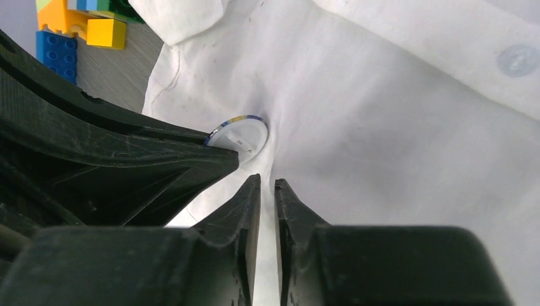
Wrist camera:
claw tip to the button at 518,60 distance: 12.1 cm
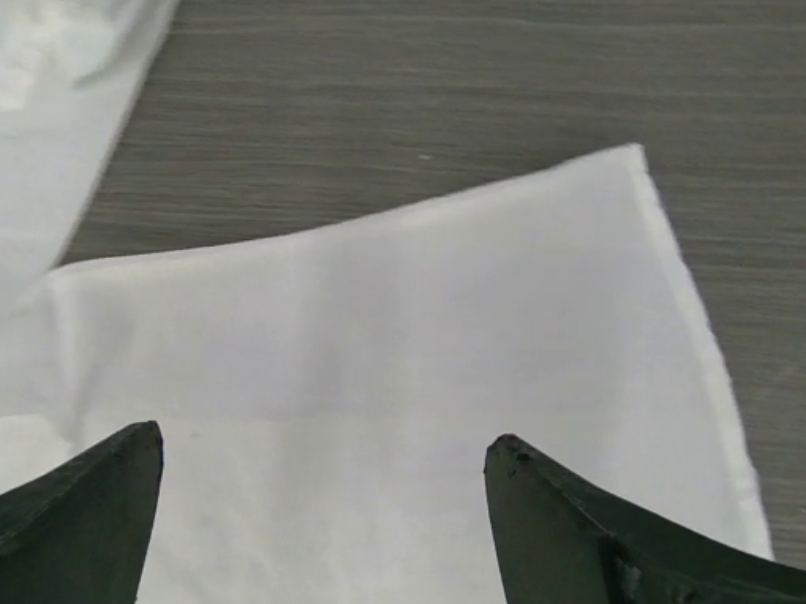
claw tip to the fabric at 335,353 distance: 16.6 cm
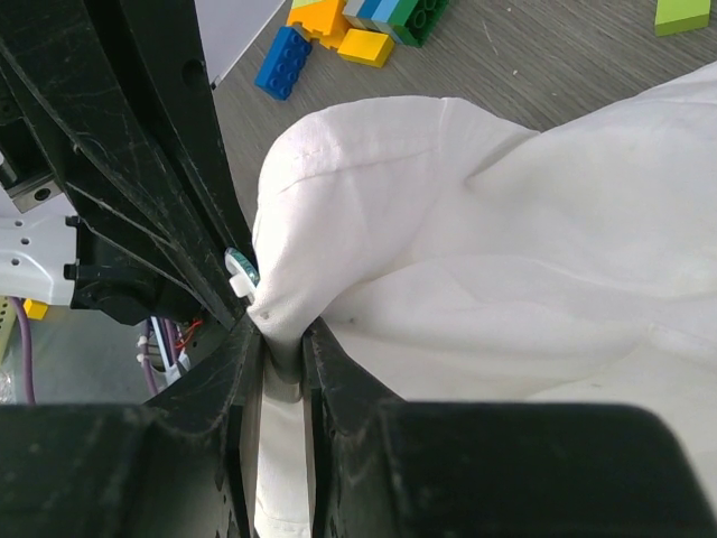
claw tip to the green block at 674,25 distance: 31.1 cm
